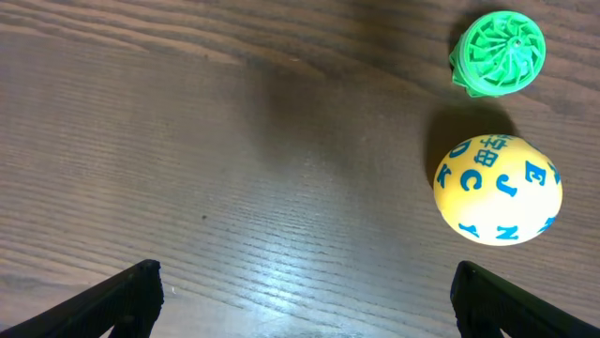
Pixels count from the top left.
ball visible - yes
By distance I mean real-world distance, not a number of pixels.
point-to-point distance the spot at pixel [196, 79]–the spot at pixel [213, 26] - 41mm
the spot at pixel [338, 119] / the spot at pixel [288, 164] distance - 49mm
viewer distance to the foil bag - foil bag not visible
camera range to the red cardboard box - not in view
